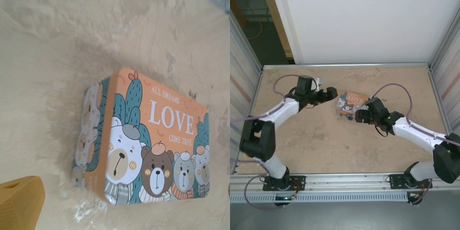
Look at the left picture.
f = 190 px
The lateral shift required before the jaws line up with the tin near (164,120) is 34 mm right.
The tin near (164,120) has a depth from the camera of 214 mm.
